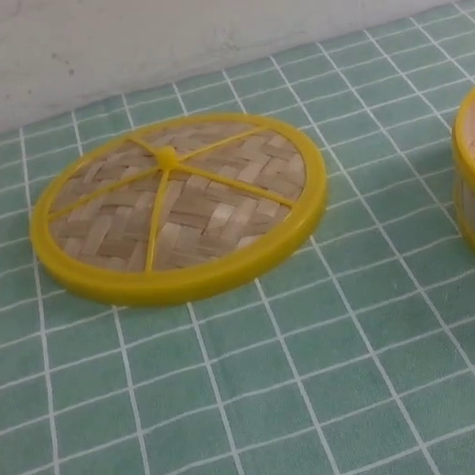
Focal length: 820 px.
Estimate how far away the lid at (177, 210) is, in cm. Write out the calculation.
True span ≈ 21.6 cm
Endpoints: (35, 246), (325, 174)
Span in the image = √((325 − 35)² + (246 − 174)²) = 299 px
Depth = focal length × true span / span in the image = 820 × 21.6 / 299 = 59.2 cm
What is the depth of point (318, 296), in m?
0.562
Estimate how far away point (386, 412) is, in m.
0.481
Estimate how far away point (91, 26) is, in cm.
74.4
